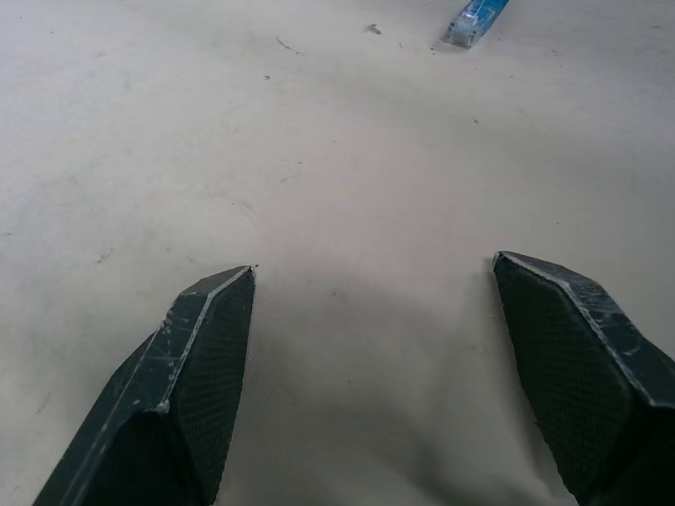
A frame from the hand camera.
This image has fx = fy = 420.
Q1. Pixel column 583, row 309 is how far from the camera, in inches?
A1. 2.7

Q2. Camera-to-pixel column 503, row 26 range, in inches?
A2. 6.2

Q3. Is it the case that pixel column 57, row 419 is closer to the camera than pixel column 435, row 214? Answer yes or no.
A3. yes

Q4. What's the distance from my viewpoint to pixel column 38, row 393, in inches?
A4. 3.7

